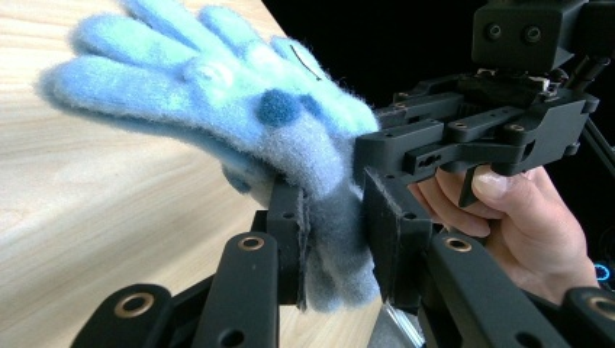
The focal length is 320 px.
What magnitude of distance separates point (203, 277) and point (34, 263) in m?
0.092

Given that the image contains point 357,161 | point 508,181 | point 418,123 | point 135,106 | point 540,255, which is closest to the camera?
point 135,106

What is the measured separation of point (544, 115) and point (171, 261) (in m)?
0.220

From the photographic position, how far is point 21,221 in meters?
0.159

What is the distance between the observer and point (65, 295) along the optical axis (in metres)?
0.157

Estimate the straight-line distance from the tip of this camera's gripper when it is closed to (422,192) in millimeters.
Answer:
124

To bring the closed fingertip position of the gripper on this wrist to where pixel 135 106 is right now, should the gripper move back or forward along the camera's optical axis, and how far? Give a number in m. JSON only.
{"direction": "back", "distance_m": 0.034}

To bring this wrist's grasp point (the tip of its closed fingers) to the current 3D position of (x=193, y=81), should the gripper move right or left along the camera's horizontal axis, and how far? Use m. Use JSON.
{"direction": "left", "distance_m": 0.040}

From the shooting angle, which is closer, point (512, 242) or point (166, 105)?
point (166, 105)

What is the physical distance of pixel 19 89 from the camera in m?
0.191

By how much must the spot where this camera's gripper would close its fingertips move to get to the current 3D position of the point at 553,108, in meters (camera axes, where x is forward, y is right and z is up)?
(0.027, 0.100, 0.036)

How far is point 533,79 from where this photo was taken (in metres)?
0.164

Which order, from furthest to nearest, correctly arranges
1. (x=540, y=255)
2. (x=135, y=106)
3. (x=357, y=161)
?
(x=540, y=255), (x=357, y=161), (x=135, y=106)

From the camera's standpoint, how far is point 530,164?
143 mm

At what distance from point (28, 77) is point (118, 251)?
126 millimetres

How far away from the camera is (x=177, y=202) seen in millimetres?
229

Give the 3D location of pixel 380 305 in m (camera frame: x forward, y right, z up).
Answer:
(0.341, 0.081, -0.144)

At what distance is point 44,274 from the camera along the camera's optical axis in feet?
0.509

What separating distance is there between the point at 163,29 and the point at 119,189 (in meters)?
0.145

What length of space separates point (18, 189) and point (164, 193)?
0.259ft

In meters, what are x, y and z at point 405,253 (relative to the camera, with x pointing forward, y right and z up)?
(0.070, 0.022, -0.018)

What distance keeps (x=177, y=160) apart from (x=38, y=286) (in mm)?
120

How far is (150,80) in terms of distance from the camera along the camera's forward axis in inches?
3.17

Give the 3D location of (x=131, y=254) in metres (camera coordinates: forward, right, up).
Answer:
(0.189, -0.106, -0.049)

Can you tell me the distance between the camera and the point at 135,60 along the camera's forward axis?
0.084 meters

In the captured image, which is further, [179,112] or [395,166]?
[395,166]

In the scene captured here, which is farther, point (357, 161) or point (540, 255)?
point (540, 255)
